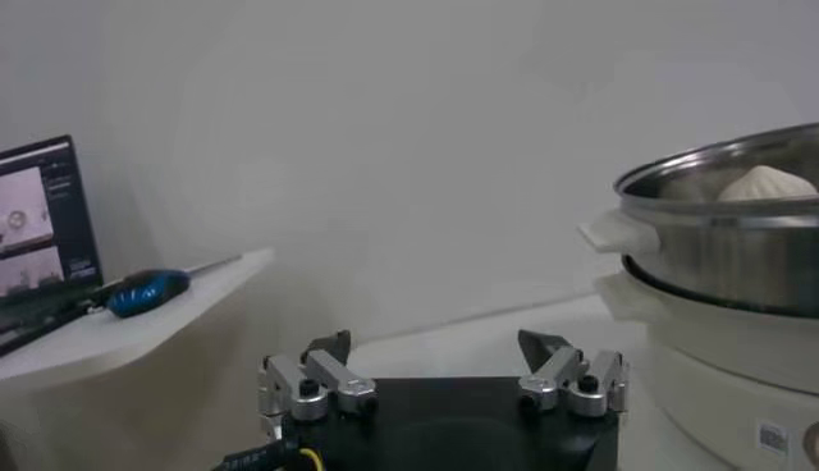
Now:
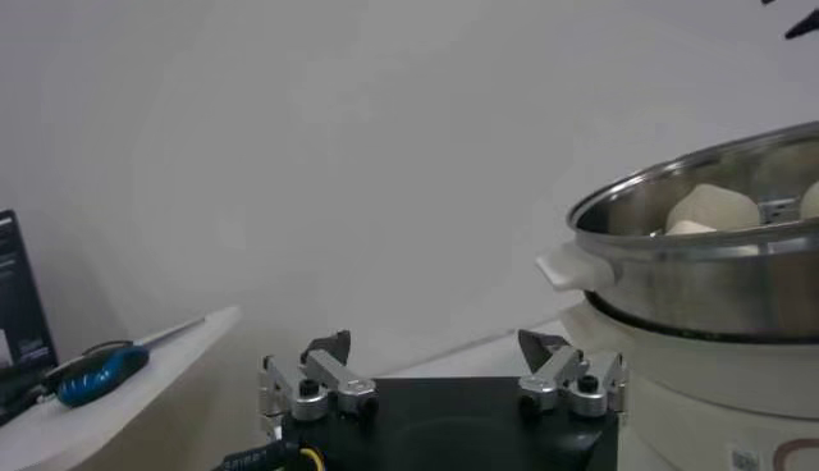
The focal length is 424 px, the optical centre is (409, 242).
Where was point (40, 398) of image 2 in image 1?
[90, 309]
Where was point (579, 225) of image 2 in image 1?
[626, 191]
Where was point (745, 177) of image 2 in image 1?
[806, 163]
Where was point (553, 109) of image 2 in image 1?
[608, 81]
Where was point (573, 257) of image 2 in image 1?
[617, 222]
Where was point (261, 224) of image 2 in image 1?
[301, 172]
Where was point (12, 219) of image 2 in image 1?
[69, 144]
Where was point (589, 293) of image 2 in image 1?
[628, 262]
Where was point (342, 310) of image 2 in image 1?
[371, 264]
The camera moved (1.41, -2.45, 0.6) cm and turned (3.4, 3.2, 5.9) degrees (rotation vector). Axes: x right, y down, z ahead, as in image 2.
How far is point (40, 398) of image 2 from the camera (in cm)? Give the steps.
Match in image 1: (90, 309)
Lens distortion: small
With the camera's turn undone = (90, 309) rotated by (-3.4, -3.2, -5.9) degrees = (57, 375)
Disparity in y = 375 − 398 = -23 px
Pixels from centre = 375 − 242 = 133 px
Depth = (focal length × move down − pixels from centre × move ahead) ÷ disparity = (424 × (-2.45) − 133 × 0.6) ÷ (-23) = (-1038.8 − 79.8) ÷ (-23) = -1118.6 ÷ (-23) = 48.6 cm
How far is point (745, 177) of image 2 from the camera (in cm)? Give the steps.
Match in image 1: (806, 163)
Lens distortion: small
With the camera's turn undone = (806, 163) rotated by (-3.4, -3.2, -5.9) degrees = (751, 155)
Disparity in y = 155 − 177 = -22 px
Pixels from centre = 155 − 242 = -87 px
Depth = (focal length × move down − pixels from centre × move ahead) ÷ disparity = (424 × (-2.45) − (-87) × 0.6) ÷ (-22) = (-1038.8 − (-52.2)) ÷ (-22) = -986.6 ÷ (-22) = 44.8 cm
